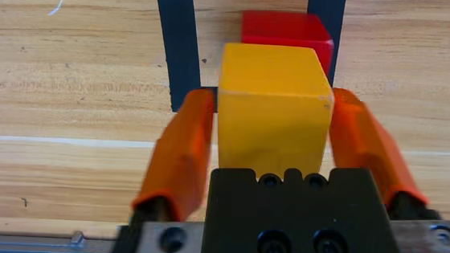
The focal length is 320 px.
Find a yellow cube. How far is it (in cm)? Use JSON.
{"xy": [273, 106], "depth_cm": 10.6}
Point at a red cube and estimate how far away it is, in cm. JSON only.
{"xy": [287, 33], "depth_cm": 14.2}
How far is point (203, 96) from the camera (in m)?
0.13
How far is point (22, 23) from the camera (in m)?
0.18
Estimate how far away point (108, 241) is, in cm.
28.1
